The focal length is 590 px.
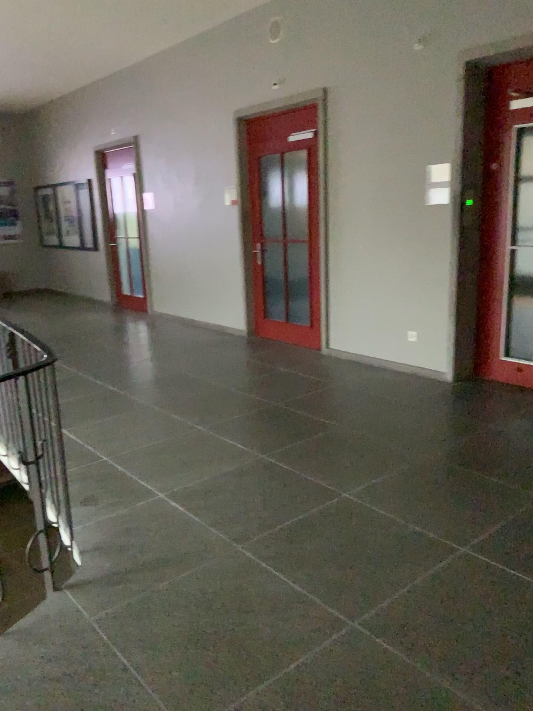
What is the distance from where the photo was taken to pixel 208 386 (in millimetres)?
4945

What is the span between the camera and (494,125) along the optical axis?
439 centimetres

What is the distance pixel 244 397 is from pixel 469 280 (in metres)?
2.03

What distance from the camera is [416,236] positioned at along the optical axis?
479 centimetres

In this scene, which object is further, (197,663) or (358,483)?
(358,483)

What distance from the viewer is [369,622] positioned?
6.82ft

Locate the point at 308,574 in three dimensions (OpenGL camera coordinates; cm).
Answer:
(17, -91, -237)

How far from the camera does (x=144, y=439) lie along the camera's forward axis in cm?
389

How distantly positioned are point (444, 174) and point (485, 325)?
122 cm

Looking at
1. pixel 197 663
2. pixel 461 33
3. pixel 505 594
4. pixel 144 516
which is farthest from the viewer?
pixel 461 33

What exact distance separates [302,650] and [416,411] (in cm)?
247

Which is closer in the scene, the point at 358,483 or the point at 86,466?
the point at 358,483

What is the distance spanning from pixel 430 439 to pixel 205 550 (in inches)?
68.2

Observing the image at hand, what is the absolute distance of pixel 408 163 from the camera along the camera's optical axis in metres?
4.71

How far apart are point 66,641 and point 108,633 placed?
140 millimetres

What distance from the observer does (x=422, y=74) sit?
176 inches

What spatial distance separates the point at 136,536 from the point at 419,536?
1.27 metres

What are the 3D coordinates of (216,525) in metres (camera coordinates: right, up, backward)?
(-0.23, -0.83, -2.78)

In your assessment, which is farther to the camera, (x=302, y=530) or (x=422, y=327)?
(x=422, y=327)

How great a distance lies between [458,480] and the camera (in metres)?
3.11

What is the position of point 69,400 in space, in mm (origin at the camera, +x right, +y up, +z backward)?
(-1566, -417, -4719)

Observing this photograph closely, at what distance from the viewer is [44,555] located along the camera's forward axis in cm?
235

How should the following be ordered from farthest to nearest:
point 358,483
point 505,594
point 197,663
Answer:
point 358,483 > point 505,594 > point 197,663
